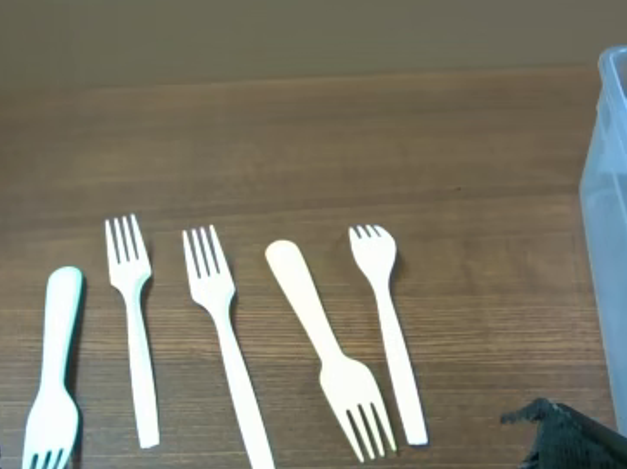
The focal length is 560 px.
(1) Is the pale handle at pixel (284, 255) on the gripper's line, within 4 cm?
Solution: no
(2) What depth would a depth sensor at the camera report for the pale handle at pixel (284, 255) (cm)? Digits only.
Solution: 37.0
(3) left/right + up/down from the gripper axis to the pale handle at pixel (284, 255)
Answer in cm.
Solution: right: 1.1 and down: 10.5
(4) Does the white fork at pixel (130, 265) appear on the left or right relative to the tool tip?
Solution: left
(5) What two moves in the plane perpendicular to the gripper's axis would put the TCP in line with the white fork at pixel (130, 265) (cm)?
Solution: left: 9.2 and down: 11.3
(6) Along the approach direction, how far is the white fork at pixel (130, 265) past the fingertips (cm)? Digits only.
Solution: 25.6
